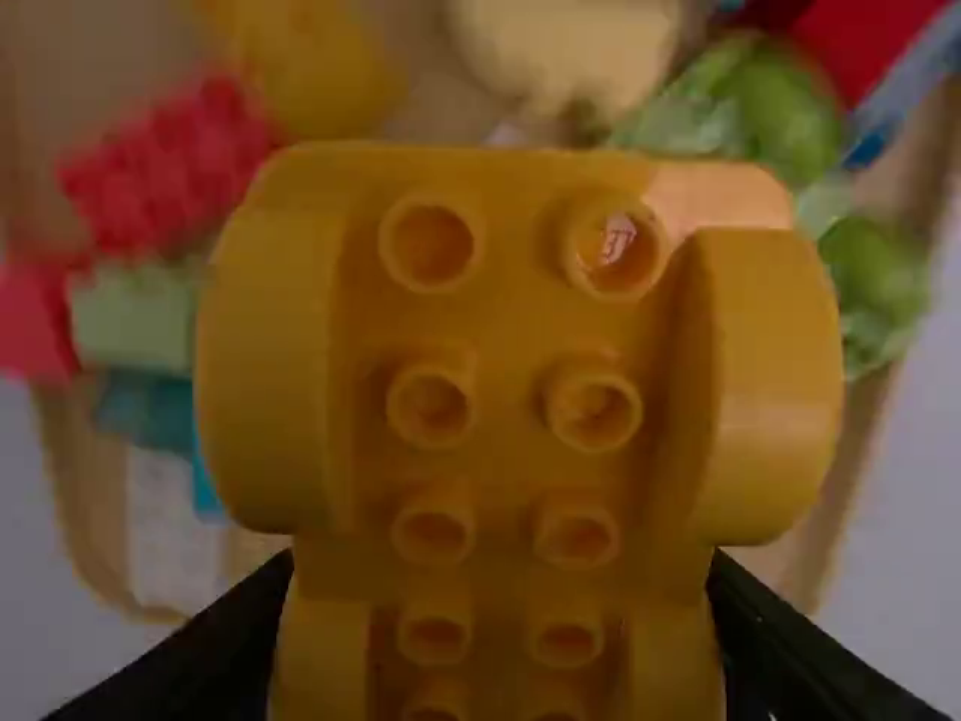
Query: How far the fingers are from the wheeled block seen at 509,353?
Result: about 5 centimeters
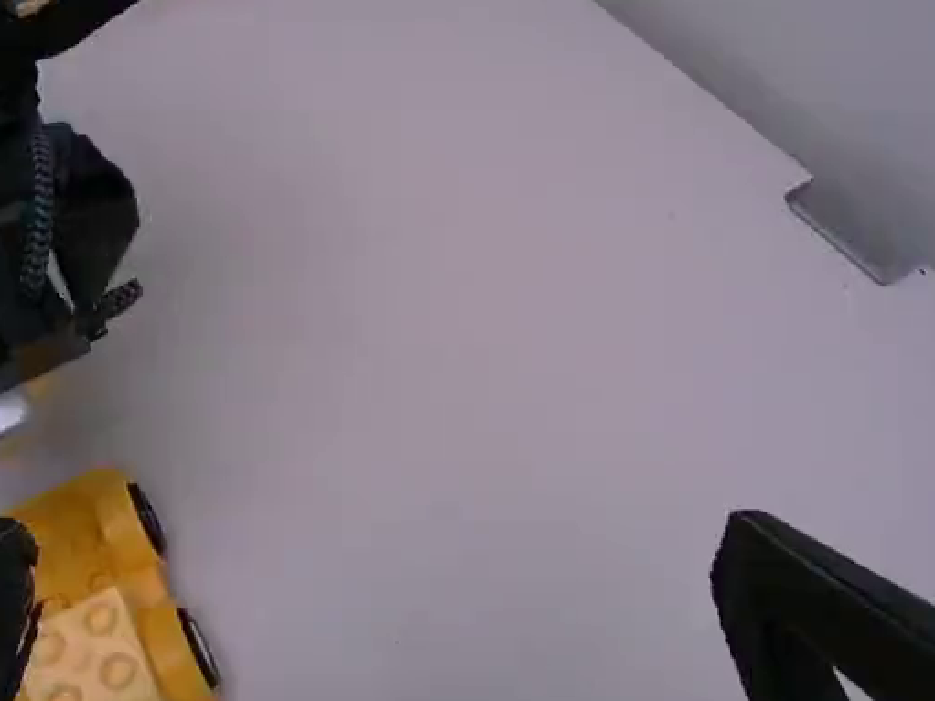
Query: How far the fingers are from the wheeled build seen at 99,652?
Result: about 16 centimeters
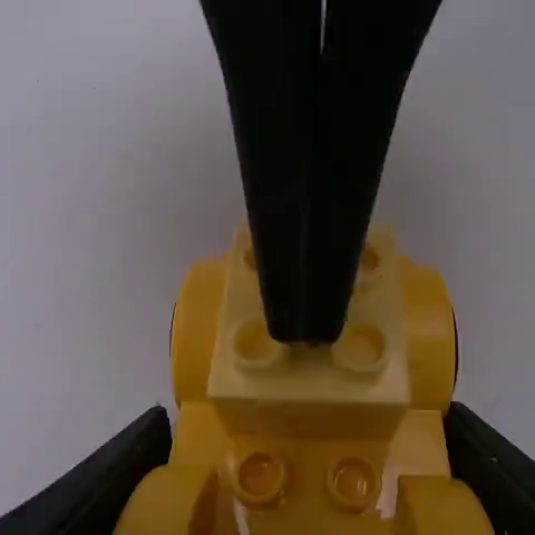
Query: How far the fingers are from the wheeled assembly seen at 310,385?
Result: about 3 centimeters
